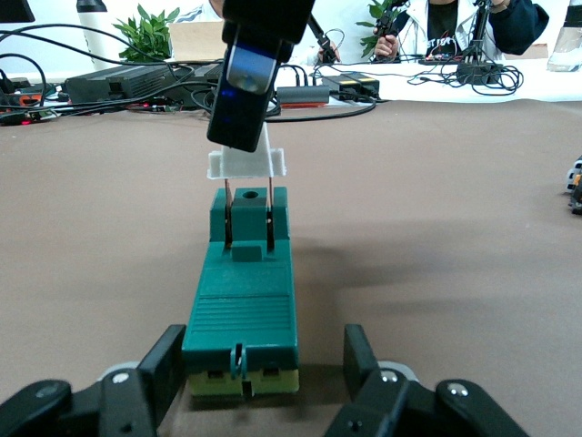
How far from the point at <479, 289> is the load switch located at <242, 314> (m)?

0.134 m.

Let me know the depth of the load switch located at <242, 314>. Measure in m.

0.145 m.

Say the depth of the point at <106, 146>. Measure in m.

0.452 m.

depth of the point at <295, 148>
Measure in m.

0.417 m.

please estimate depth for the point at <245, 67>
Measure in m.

0.152 m.

